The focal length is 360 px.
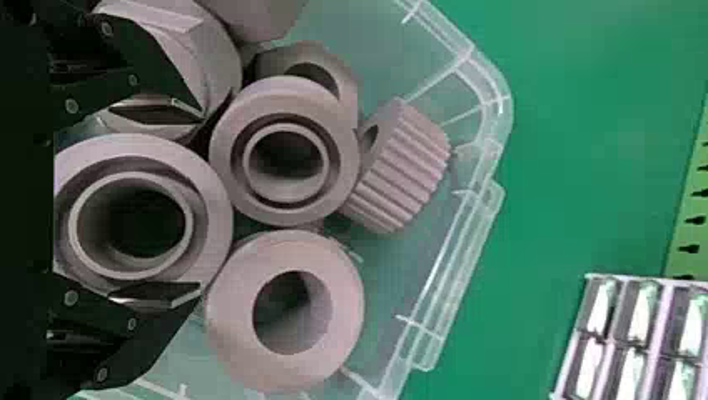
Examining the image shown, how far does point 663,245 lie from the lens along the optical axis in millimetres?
549

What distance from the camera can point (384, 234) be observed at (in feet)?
0.974

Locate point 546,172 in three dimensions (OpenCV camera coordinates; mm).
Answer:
(252, -41, 473)

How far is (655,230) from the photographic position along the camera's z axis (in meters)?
0.545

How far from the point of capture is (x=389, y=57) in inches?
11.10

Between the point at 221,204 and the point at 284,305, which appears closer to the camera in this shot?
the point at 221,204

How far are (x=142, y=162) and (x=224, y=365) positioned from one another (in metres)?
0.121

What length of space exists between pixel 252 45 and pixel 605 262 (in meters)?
0.519

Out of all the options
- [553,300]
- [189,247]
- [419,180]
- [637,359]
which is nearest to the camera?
[189,247]

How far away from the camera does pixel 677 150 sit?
591mm

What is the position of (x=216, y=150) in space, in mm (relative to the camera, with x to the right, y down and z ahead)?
(-89, -33, 229)

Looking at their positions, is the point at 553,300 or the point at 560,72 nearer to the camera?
the point at 553,300

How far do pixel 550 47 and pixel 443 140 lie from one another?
1.148 feet

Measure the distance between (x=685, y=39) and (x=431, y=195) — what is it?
0.708 meters

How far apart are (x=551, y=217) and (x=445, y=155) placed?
10.91 inches

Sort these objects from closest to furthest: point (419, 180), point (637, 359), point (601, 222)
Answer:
point (419, 180)
point (637, 359)
point (601, 222)

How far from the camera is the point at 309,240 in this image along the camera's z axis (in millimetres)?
220

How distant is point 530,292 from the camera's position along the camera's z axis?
437mm

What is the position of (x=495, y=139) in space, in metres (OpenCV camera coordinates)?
(0.097, -0.045, 0.251)

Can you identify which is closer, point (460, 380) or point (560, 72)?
point (460, 380)

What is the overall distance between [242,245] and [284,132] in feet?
0.277

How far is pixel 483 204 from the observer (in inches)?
9.60

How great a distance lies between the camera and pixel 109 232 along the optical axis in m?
0.224
